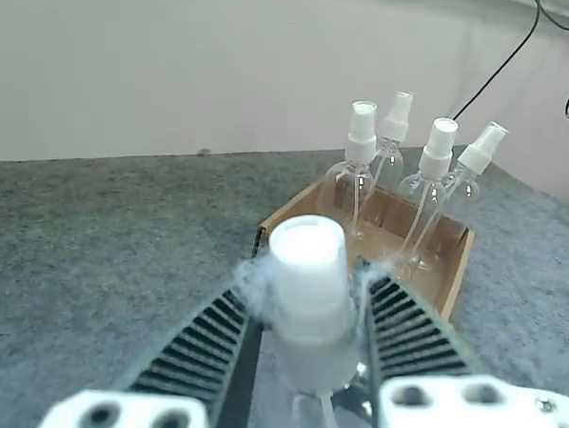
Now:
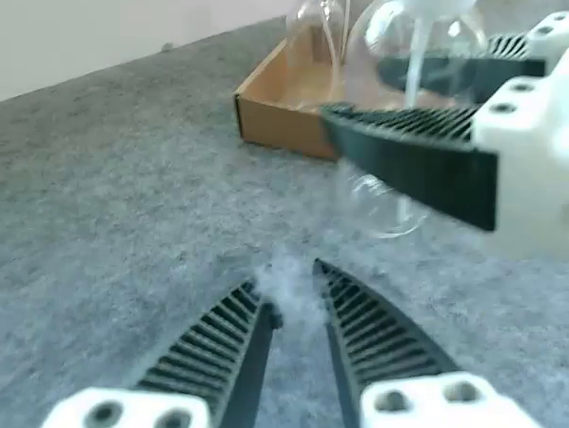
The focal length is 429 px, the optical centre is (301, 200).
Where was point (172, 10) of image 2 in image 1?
[221, 127]
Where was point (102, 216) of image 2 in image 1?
[100, 310]
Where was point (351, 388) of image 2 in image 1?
on the gripper
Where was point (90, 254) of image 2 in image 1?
[78, 351]
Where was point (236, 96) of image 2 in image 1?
[261, 228]
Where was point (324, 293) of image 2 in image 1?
moved
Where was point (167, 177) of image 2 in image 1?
[173, 285]
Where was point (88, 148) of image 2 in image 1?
[106, 232]
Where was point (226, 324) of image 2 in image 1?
on the gripper
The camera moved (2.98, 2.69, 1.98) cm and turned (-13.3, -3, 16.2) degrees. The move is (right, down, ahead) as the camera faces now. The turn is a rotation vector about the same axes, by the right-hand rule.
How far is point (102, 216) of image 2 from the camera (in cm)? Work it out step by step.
In image 1: (100, 310)
Lens distortion: small
Corrected for the turn = (100, 310) rotated by (13.3, 3, -16.2) degrees = (157, 253)
Disparity in x = 157 - 102 = 55 px
Pixels from centre = 157 - 301 = -144 px
Depth = (focal length * move right - pixels from centre * move ahead) / disparity = (429 * 2.98 - (-144) * 1.98) / 55 = (1278.42 - (-285.12)) / 55 = 1563.54 / 55 = 28.4 cm
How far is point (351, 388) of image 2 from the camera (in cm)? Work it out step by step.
In image 1: it moves with the camera, so can't triangulate
Estimated depth ~ 8.7 cm
